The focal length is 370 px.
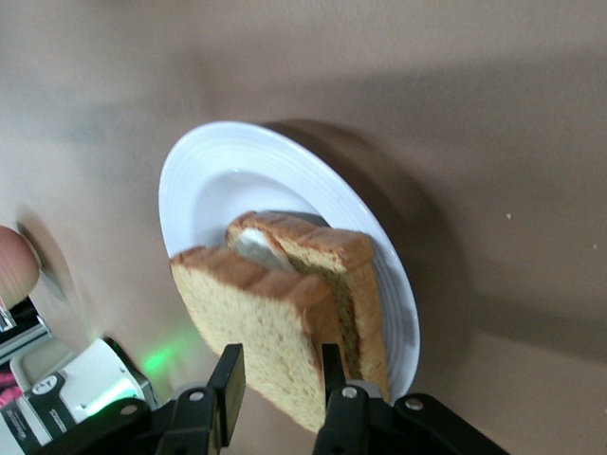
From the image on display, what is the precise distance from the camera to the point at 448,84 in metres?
0.158

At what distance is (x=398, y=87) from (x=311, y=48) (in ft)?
0.174

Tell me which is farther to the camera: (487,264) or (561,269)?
(487,264)

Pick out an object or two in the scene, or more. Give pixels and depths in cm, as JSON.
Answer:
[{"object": "plate", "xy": [210, 180], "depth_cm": 24.0}]

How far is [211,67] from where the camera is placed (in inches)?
9.49

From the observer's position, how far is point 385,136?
0.186 meters

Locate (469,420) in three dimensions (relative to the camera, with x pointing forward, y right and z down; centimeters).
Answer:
(23.1, 10.4, 12.2)

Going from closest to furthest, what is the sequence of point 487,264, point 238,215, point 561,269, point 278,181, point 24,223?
point 561,269 → point 487,264 → point 278,181 → point 238,215 → point 24,223

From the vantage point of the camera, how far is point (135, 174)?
0.369m

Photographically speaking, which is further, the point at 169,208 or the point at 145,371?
the point at 145,371

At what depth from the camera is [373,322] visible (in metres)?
0.186

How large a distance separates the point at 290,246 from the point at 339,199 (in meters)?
0.043

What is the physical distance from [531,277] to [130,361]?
2.402 ft

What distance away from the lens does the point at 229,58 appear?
22.8 cm

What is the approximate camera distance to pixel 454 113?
0.162 m

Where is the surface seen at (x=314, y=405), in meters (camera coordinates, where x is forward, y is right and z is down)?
(0.190, 0.005, 0.092)

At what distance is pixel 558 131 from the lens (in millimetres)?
141

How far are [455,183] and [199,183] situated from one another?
16.0 centimetres
